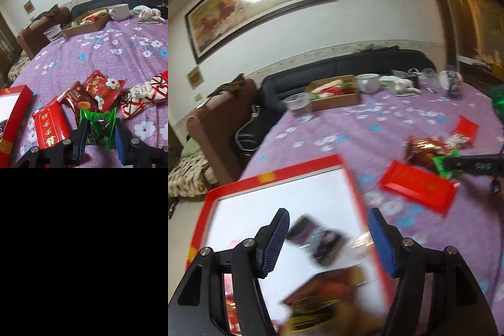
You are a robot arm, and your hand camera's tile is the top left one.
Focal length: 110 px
Looking through the camera, the brown packet at (77, 100) is about 6 inches away.
A straight line from the brown packet at (77, 100) to the long red packet at (51, 130) would be 2 inches long.
The distance from the camera to the white heart-patterned packet at (145, 97) is 4 inches.
From the white heart-patterned packet at (145, 97) to the red flower packet at (102, 91) it is 2 inches.
